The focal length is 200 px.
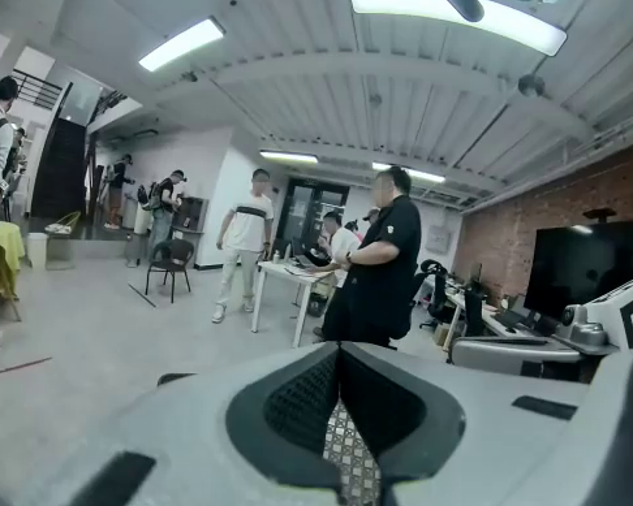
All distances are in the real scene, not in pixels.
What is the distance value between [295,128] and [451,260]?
446.8 centimetres

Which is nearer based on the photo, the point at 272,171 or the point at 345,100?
the point at 345,100

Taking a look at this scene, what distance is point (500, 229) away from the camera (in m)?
2.419

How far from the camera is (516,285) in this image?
1821 millimetres

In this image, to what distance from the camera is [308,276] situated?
1.858 meters

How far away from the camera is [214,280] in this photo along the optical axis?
3154 mm

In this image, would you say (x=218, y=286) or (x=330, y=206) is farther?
(x=330, y=206)

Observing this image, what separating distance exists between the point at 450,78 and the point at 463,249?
12.016ft

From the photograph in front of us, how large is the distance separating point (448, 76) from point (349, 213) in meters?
3.589

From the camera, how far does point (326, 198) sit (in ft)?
15.387

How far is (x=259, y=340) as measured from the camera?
1.906 meters

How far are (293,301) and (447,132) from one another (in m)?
3.338

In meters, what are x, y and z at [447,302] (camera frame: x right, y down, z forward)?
(2.208, 0.868, 2.880)

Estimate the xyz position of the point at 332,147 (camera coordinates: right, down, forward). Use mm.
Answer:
(282, -2010, 3446)

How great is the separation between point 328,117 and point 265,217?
1.808 meters

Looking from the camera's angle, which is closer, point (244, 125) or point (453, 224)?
point (244, 125)

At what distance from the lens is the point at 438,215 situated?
13.662ft

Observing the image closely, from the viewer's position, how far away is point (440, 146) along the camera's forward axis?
2.374 metres

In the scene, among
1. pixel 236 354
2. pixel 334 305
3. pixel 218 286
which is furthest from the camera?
pixel 218 286

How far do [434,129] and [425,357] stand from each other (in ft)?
9.787

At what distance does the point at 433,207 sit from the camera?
4.191m

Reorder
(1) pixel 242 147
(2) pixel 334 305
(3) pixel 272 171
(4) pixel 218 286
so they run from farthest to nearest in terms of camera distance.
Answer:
1. (3) pixel 272 171
2. (1) pixel 242 147
3. (4) pixel 218 286
4. (2) pixel 334 305

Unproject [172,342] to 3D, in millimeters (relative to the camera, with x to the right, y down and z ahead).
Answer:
(-1261, 781, 1456)
